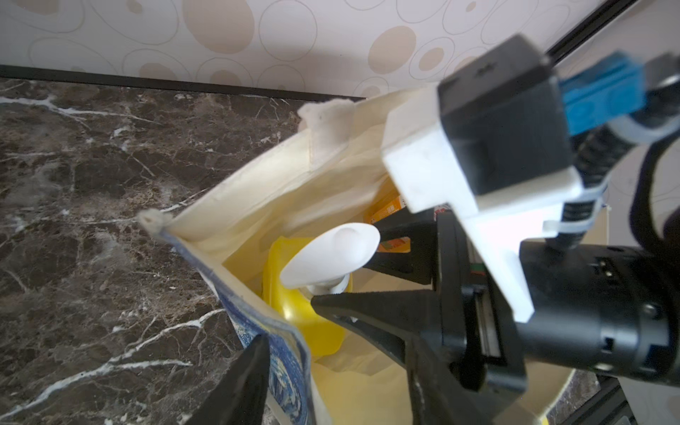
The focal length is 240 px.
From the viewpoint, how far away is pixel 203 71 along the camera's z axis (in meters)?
0.449

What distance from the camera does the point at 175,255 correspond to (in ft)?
1.124

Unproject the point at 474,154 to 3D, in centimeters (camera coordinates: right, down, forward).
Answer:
(3.7, -1.5, 6.4)

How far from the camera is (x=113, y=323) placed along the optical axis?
0.298m

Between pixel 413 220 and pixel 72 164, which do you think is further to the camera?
pixel 72 164

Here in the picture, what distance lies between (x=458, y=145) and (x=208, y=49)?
0.503 metres

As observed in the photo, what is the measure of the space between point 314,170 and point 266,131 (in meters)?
0.361

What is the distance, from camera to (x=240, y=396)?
67 mm

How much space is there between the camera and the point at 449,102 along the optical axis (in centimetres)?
6.7

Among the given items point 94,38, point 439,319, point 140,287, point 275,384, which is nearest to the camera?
point 439,319

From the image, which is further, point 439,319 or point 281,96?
point 281,96

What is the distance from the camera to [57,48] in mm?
360

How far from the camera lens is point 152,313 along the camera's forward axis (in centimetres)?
31.3

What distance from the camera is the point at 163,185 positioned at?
0.367 m

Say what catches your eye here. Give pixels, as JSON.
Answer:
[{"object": "shopping bag", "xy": [257, 199]}, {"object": "yellow dish soap bottle", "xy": [301, 316]}]

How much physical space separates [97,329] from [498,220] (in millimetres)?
428

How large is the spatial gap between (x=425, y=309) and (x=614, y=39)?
0.805m

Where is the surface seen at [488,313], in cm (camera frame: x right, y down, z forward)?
(6.8, 4.3, 10.6)
